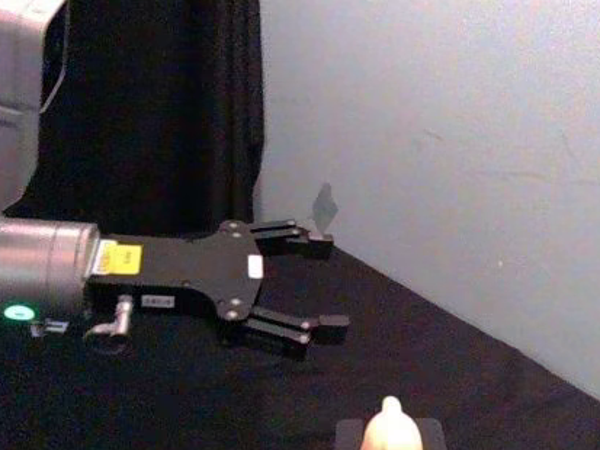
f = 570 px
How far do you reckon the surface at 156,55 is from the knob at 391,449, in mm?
894 mm
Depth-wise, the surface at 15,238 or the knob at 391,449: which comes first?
The knob at 391,449
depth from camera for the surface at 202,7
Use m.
0.934 m
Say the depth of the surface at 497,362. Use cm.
50.4 cm
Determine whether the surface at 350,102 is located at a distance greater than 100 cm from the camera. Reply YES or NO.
NO
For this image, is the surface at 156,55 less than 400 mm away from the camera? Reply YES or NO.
NO
